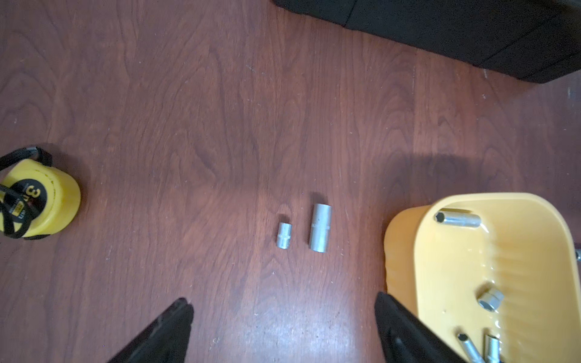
the box at (455, 266) left or right of hand	right
forward gripper travel left to the box at (455, 266) (centimeters)	11.2
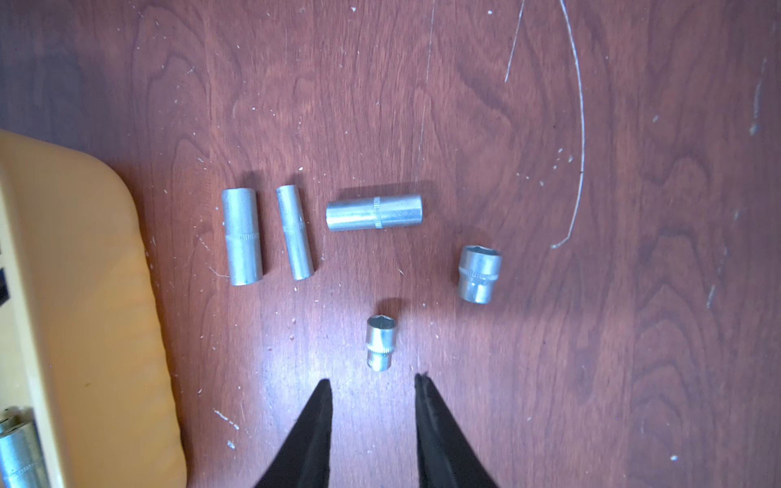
the stubby socket at (479, 274) left or right of hand	right
forward gripper travel left to the stubby socket at (479, 274) (centimeters)	4.3
